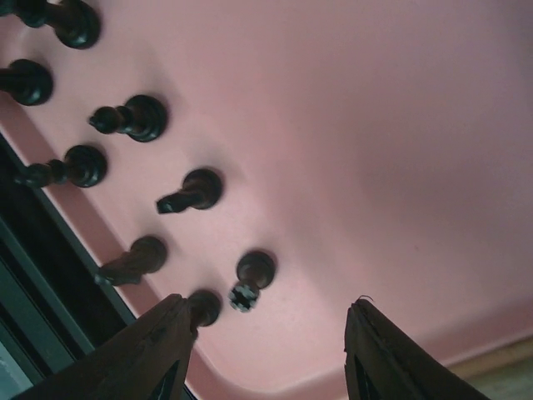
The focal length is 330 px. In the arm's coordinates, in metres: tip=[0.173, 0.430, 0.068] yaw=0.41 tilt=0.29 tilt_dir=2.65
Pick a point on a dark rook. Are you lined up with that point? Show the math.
Dark rook: at (250, 279)
Where the gripper would land: (292, 253)
Gap right in the image ≈ -0.013 m
Gap up in the image ≈ -0.004 m
Image right, in the arm's axes = (cos(yaw), sin(yaw)) = (cos(0.41), sin(0.41)) = (0.917, 0.399)
Image up, in the arm's axes = (-sin(yaw), cos(yaw)) = (-0.399, 0.917)
Move = gap right · image right + gap up · image up = -0.013 · (0.917, 0.399) + (-0.004) · (-0.399, 0.917) = (-0.010, -0.009) m
Target = tip + move = (0.173, 0.430) + (-0.010, -0.009) = (0.163, 0.421) m
Distance to move = √((-0.010)² + (-0.009)²) = 0.013 m
Lined up (within 0.02 m)? 0.013 < 0.02, so yes
